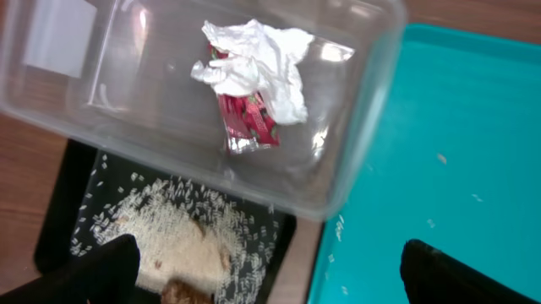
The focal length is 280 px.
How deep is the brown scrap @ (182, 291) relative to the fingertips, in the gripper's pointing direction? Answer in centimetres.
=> 15.4 centimetres
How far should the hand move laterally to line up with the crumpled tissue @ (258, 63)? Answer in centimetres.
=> 1.2 centimetres to the left
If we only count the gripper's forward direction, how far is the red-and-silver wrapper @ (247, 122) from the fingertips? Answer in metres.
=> 0.206 metres
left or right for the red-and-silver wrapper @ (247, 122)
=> left
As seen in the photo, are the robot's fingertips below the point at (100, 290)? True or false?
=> false
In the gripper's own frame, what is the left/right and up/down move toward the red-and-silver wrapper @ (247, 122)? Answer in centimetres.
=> 2.5 centimetres to the left and 2.8 centimetres down
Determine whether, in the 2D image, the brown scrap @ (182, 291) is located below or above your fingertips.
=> below
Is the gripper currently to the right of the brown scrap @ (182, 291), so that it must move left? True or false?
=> true
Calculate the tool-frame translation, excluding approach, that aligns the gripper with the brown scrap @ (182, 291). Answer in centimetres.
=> 10.8 centimetres to the left and 22.7 centimetres down
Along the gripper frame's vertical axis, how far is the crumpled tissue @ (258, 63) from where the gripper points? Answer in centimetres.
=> 3.2 centimetres up
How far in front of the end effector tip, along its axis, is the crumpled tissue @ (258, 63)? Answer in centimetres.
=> 21.0 centimetres
